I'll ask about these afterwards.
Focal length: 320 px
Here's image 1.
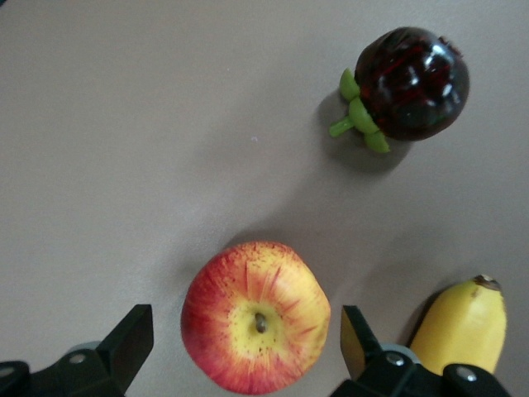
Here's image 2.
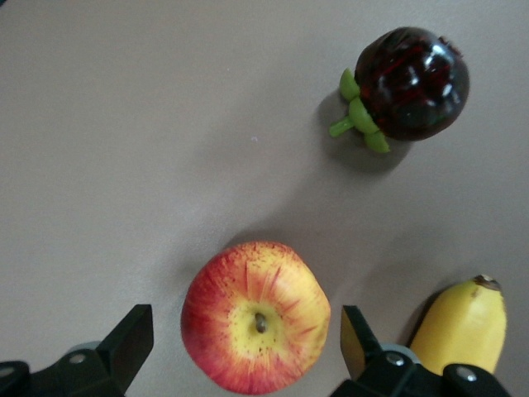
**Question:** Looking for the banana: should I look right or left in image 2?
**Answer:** right

